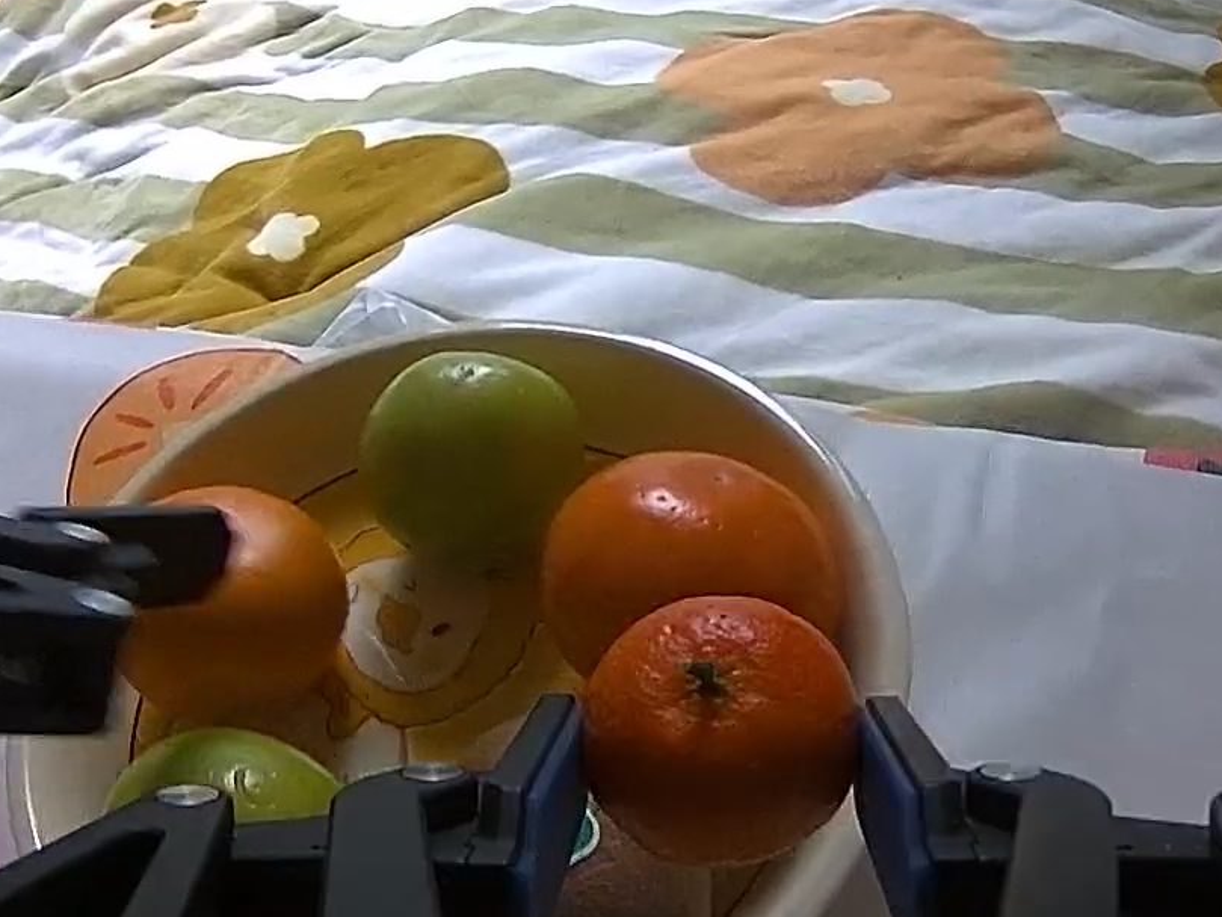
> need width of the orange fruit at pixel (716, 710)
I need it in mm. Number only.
32
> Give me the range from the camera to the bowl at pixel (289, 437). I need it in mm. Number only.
289
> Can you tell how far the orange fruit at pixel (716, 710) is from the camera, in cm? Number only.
12.4
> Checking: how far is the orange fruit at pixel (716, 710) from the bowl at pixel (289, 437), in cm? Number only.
20.4
